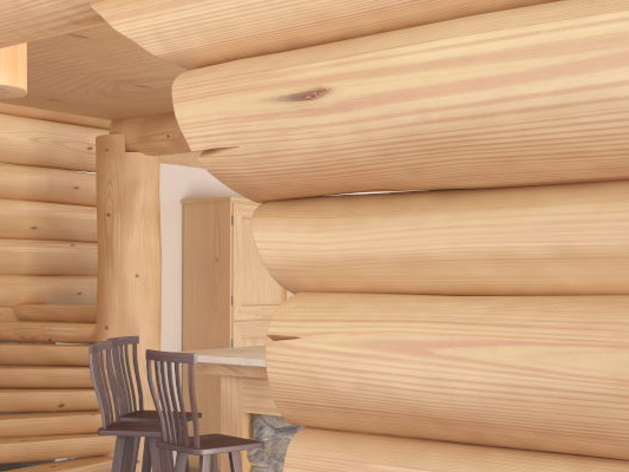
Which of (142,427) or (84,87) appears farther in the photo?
(84,87)

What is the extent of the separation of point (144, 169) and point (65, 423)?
221 cm

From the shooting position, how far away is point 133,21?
3965 millimetres

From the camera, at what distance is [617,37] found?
2796mm

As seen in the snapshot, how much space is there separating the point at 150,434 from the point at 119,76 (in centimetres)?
260

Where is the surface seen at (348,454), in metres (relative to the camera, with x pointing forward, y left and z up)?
(3.32, -0.11, -0.70)

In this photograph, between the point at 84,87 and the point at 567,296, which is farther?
the point at 84,87

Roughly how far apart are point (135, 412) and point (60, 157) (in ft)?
13.5

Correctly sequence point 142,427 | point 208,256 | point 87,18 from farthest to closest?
point 208,256
point 142,427
point 87,18

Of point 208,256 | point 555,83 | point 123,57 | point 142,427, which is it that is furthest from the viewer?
point 208,256

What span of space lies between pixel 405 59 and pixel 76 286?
23.9ft

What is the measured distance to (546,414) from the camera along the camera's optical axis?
2890 mm

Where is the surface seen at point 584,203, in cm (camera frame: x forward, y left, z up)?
(299, -75, 9)

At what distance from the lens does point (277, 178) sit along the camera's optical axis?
3.51 meters

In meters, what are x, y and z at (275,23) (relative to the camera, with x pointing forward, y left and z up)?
(3.60, 0.14, 0.73)

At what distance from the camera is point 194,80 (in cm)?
373

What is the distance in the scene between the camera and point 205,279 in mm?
9247

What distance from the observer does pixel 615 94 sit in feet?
9.10

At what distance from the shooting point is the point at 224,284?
29.9 ft

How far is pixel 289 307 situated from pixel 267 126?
0.60 m

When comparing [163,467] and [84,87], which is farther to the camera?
[84,87]

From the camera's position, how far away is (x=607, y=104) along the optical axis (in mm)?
2793

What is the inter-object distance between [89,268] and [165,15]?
655 cm
